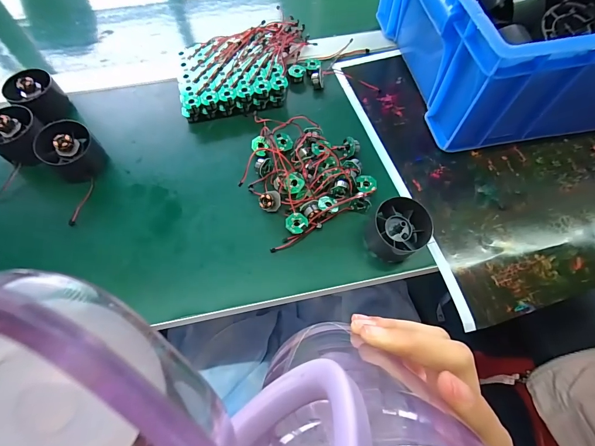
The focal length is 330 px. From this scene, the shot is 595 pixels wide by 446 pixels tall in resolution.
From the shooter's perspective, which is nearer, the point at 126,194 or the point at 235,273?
the point at 235,273

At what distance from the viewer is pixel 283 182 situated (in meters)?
0.324

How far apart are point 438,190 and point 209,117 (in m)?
0.267

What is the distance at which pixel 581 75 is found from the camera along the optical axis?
0.954 ft

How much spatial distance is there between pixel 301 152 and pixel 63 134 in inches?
9.28

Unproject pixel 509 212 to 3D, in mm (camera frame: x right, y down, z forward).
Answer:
(213, -10, 329)

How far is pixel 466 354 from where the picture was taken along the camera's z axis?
0.496ft

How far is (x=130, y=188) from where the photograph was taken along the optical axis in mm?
343

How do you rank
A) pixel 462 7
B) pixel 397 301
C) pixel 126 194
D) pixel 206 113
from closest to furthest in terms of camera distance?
pixel 462 7 → pixel 126 194 → pixel 206 113 → pixel 397 301

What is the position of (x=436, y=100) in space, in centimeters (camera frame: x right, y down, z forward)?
(15.3, -13.5, 36.2)

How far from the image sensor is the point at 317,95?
411 millimetres

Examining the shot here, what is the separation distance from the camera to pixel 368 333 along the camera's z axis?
15.7 cm

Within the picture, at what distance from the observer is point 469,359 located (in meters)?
0.151

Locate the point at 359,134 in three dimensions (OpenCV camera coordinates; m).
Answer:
(0.072, -0.103, 0.380)

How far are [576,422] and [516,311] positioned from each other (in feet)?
0.974

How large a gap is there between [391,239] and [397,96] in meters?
0.206

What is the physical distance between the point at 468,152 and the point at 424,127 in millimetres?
55

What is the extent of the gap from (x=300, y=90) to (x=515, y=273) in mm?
312

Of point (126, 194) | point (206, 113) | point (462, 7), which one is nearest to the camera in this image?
point (462, 7)

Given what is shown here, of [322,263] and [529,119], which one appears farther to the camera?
[529,119]

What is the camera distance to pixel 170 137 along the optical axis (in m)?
0.378

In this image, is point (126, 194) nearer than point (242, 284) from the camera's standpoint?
No

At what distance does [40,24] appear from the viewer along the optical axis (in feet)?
3.401
